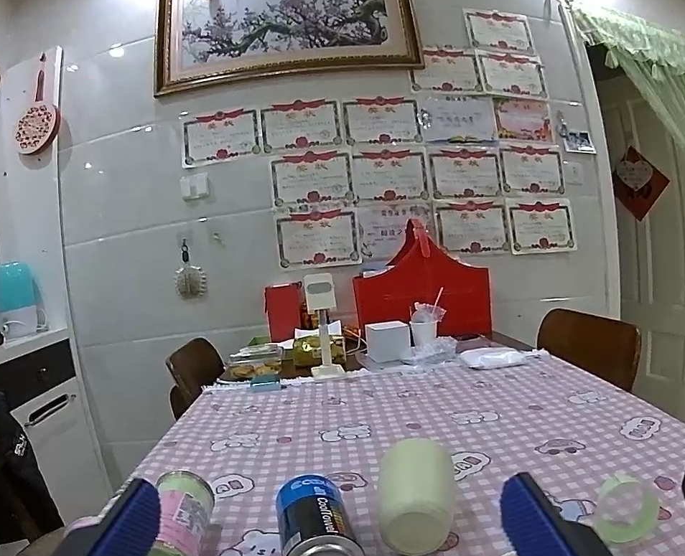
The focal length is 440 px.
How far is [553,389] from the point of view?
28.62 inches

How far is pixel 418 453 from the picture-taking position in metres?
0.39

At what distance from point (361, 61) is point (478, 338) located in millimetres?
1020

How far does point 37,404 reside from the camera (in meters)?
1.15

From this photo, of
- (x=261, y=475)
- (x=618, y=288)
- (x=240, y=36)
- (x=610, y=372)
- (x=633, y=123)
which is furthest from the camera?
(x=633, y=123)

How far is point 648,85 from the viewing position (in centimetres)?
148.0

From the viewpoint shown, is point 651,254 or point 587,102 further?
point 651,254

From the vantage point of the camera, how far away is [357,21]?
1.44 metres

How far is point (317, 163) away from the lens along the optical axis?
147.2cm

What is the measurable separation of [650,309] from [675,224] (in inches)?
19.76

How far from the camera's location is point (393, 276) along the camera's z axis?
50.86 inches

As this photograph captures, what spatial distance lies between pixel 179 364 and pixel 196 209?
25.61 inches

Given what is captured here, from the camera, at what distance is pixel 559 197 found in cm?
150.8

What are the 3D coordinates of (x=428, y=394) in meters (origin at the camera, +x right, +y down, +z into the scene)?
(0.160, 0.213, 0.789)

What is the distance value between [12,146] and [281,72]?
110.7 cm

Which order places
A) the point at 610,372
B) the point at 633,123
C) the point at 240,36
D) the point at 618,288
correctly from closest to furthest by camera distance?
the point at 610,372, the point at 240,36, the point at 618,288, the point at 633,123

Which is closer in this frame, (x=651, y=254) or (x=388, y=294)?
(x=388, y=294)

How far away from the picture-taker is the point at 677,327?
1885 mm

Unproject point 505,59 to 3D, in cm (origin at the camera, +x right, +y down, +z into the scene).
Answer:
(61.9, -86.5, 148.3)

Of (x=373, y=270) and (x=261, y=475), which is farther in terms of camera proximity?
(x=373, y=270)

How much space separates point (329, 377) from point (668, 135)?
7.263ft

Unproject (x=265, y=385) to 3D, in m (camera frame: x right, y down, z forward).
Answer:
(-0.163, 0.224, 0.904)

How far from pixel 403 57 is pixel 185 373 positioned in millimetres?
1265
